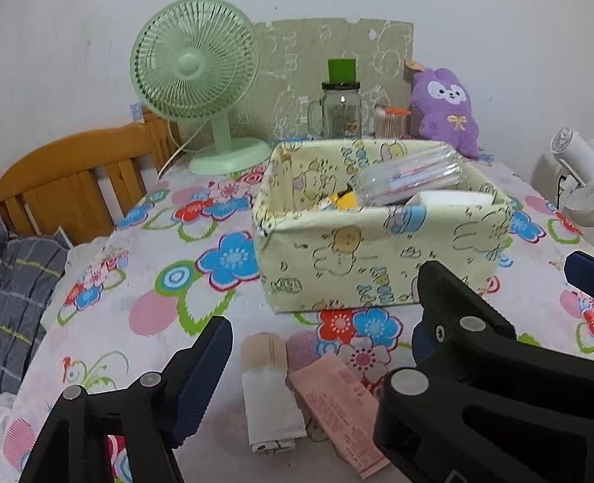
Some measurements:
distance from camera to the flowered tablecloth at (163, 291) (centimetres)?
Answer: 28.0
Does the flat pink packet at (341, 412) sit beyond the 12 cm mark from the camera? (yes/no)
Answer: Yes.
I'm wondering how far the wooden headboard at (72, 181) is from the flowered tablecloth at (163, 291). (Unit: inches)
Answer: 27.0
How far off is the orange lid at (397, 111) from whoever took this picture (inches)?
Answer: 20.5
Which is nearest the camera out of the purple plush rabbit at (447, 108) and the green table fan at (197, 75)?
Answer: green table fan
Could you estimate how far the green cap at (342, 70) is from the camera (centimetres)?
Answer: 45.6
